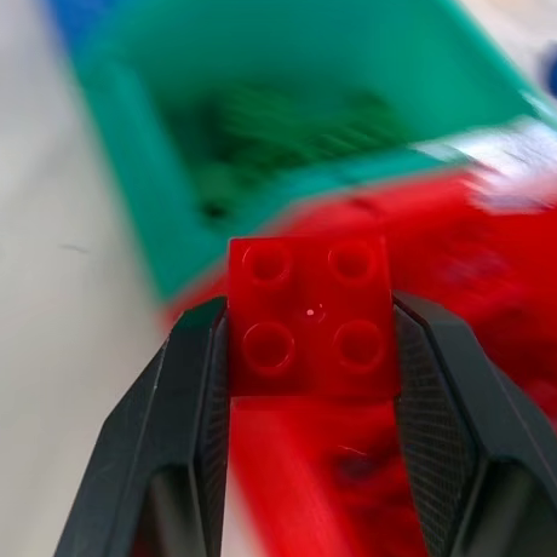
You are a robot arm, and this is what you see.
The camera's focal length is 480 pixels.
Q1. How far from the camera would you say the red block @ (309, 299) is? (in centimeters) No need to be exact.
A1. 9 cm

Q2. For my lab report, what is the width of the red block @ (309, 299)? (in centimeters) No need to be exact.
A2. 3 cm

